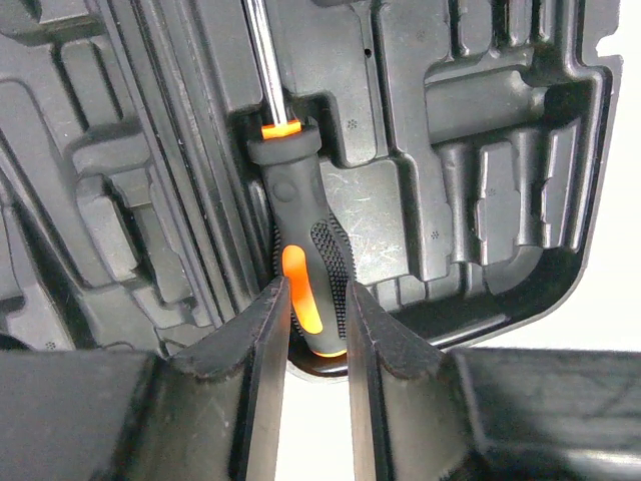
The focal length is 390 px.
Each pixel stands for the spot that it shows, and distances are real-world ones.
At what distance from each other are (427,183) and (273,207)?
0.059 meters

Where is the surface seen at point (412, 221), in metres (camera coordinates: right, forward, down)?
(0.036, 0.156, -0.008)

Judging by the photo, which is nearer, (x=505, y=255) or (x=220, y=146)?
(x=220, y=146)

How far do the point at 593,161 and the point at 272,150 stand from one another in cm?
12.7

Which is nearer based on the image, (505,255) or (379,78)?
(379,78)

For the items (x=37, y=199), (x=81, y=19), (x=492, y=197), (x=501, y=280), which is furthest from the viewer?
(x=501, y=280)

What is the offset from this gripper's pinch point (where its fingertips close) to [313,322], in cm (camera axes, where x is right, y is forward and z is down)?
(0.0, 0.2, 1.4)

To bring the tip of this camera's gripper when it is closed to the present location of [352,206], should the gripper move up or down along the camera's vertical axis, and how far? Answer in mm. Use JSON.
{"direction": "up", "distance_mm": 30}

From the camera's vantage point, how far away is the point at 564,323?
224mm

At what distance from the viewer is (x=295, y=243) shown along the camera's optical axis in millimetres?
139

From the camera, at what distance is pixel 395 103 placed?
0.441 ft

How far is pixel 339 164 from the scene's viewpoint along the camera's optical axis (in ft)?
0.461

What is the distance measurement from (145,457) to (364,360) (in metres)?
0.053

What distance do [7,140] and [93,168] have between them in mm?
30

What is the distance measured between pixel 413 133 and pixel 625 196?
137 mm

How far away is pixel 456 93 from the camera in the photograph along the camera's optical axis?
151mm

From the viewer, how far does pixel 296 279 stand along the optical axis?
0.467 feet

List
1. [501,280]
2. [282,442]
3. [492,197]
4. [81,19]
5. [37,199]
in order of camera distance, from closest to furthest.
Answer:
[81,19]
[37,199]
[492,197]
[501,280]
[282,442]

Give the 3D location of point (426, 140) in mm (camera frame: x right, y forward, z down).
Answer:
(38, 143, -37)

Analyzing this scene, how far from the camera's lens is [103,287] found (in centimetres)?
15.4

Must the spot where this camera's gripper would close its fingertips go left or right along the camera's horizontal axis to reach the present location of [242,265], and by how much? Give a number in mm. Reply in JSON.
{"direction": "left", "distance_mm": 27}

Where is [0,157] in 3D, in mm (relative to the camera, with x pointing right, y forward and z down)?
(-108, 130, -28)

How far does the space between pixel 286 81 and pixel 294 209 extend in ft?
0.136

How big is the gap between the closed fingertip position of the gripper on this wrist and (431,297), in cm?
7.0

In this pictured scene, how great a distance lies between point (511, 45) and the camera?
0.447 feet

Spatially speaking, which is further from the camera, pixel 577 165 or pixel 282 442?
pixel 282 442

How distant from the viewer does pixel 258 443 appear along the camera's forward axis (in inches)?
3.03
